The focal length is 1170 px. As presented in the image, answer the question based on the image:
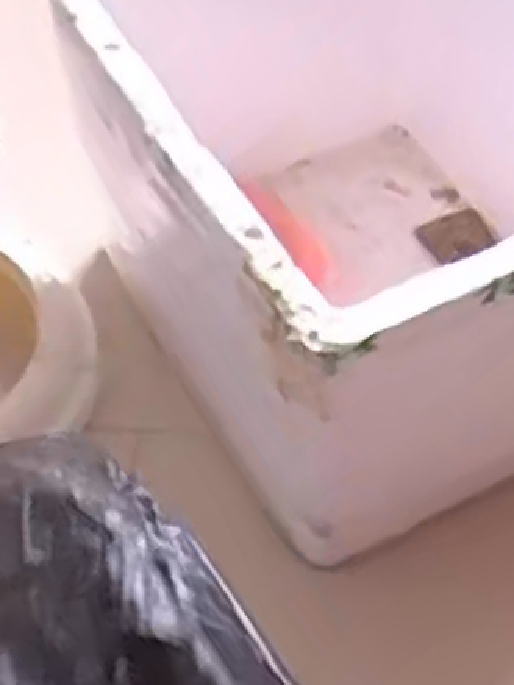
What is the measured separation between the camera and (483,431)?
716 mm

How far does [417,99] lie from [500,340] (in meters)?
0.288

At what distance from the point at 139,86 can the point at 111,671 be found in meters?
0.414

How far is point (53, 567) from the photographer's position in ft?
1.081

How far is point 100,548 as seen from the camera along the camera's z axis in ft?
1.088

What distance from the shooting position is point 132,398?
852 millimetres

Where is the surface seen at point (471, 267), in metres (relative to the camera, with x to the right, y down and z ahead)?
(0.103, -0.036, 0.568)

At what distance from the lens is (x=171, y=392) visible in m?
0.851

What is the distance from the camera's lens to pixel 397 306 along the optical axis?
1.806ft

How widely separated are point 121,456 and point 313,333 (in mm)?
342

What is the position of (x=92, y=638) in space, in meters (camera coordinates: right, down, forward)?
(-0.045, 0.081, 0.317)

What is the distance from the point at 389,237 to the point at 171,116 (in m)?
0.276

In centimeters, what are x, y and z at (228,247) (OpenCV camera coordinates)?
(-1.4, -4.7, 59.1)

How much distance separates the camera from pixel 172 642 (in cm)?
31.4

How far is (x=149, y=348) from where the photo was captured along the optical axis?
0.847 meters

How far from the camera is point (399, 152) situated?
0.926m
